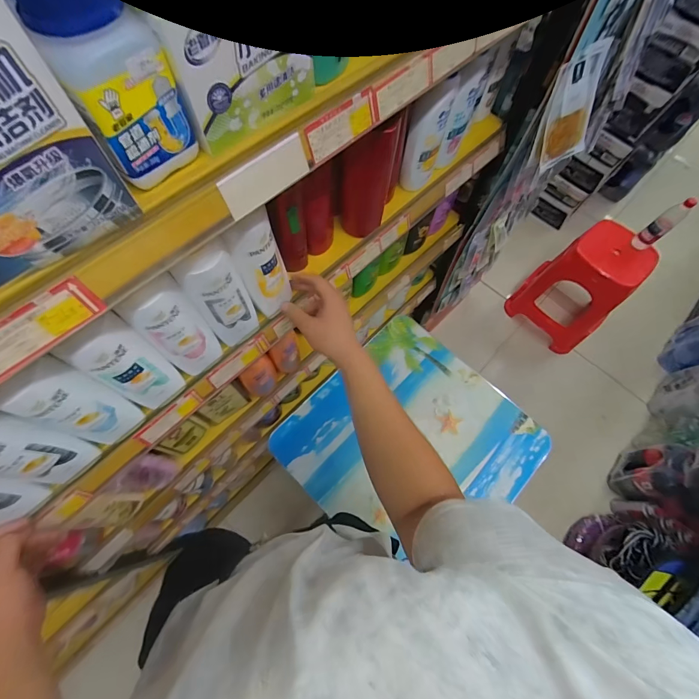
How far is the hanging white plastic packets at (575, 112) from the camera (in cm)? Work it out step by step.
Endpoints: (611, 37), (540, 171)
Physical size: about 28.6 cm
Apparent size = sqrt((611 - 540)^2 + (171 - 37)^2) = 152 px
Focal length: about 360 px
Distance = focal length * physical size / apparent size = 360 * 28.6 / 152 = 67.7 cm
